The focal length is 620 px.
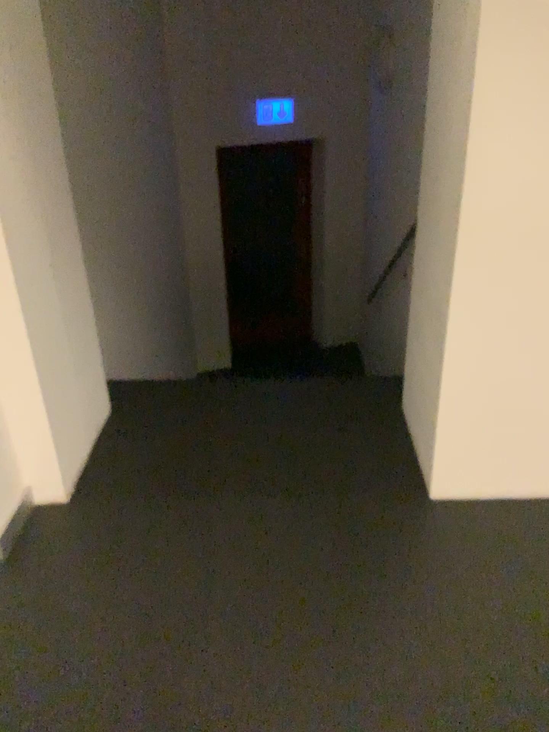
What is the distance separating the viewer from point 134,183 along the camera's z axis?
3930 millimetres

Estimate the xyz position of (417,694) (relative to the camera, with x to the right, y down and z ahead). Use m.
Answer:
(0.34, 0.79, 1.44)

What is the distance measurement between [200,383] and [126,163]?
63.6 inches

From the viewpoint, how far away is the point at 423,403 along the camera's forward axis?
86.5 inches

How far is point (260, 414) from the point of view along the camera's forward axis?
2578 millimetres

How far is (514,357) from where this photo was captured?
1.82m

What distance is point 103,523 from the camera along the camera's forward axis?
2004 millimetres

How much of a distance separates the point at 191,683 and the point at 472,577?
83 centimetres

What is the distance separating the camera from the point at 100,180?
123 inches

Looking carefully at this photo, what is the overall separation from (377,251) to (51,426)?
349 centimetres

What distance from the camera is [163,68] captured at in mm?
4703

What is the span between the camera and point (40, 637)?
1.63 meters

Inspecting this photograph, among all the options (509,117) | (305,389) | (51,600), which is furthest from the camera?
(305,389)

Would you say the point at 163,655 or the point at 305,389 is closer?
the point at 163,655

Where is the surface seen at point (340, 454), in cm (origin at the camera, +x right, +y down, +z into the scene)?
(25, 36, 231)

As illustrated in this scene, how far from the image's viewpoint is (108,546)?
6.28 feet

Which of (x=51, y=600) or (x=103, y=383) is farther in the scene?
(x=103, y=383)

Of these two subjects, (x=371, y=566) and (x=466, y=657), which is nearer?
(x=466, y=657)

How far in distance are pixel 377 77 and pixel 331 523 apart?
365 centimetres

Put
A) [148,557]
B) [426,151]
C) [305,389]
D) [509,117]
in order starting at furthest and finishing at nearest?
[305,389], [426,151], [148,557], [509,117]

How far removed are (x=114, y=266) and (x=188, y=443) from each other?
51.6 inches

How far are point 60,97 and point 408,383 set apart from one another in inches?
64.1

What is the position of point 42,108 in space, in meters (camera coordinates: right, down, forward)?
(-0.72, -0.78, 1.94)
